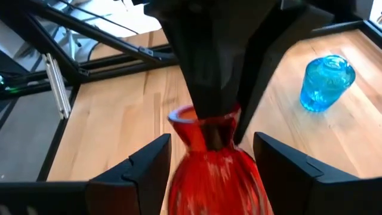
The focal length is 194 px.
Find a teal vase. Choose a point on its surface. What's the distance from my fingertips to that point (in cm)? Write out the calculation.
Where the fingertips would meet: at (213, 140), depth ≈ 10.9 cm
Teal vase: at (325, 83), depth ≈ 30.6 cm
Ahead = object depth − fingertip depth = 30.6 − 10.9 = 19.7 cm
Right of the fingertips ≈ 19.8 cm
Down from the fingertips ≈ -5.8 cm
Distance = √(ahead² + right² + down²) = √(19.7² + 19.8² + (-5.8)²) = 28.5 cm
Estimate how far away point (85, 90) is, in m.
0.509
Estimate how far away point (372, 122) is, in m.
0.329
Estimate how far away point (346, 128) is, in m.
0.331
